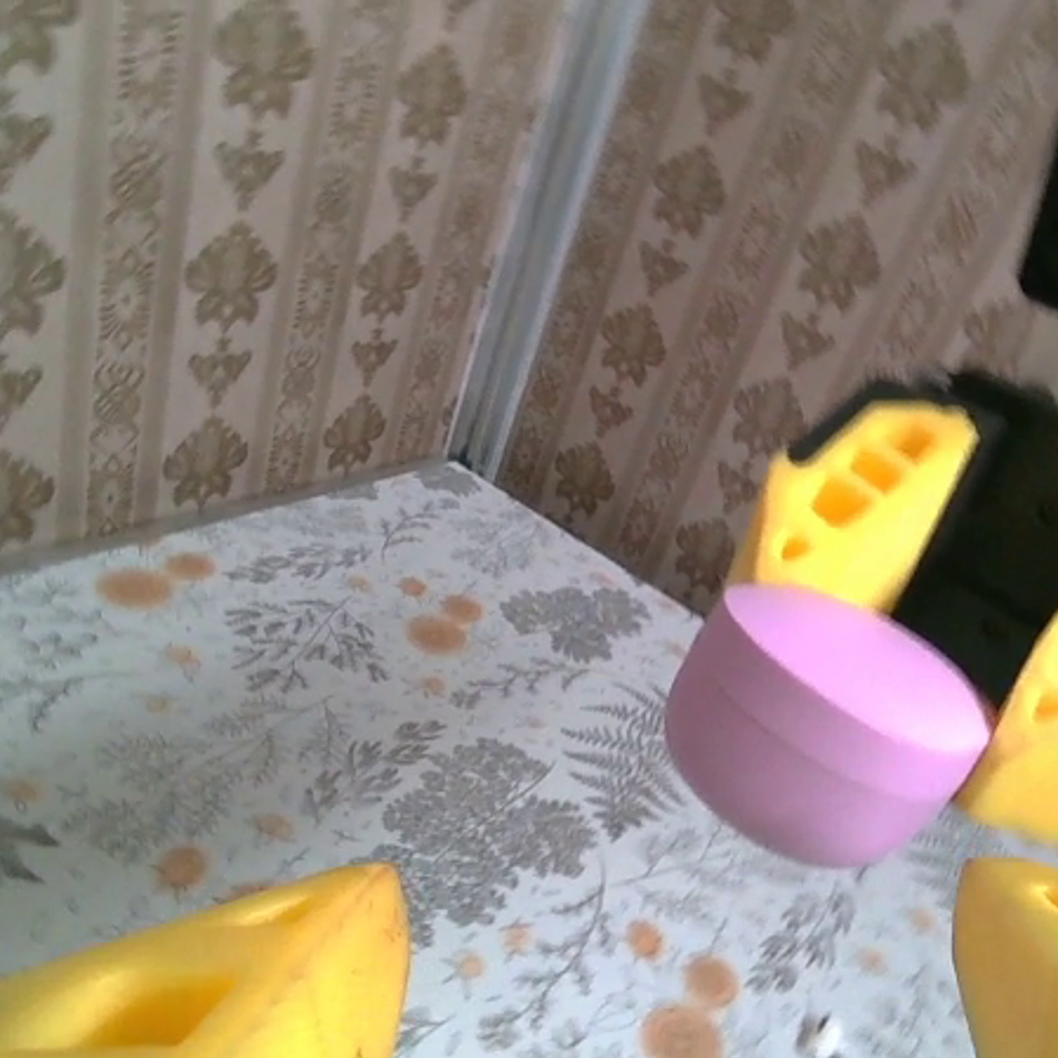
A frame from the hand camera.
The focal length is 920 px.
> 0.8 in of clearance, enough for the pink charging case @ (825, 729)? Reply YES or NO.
NO
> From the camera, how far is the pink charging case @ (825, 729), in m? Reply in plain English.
The estimated depth of the pink charging case @ (825, 729) from the camera is 0.111 m.
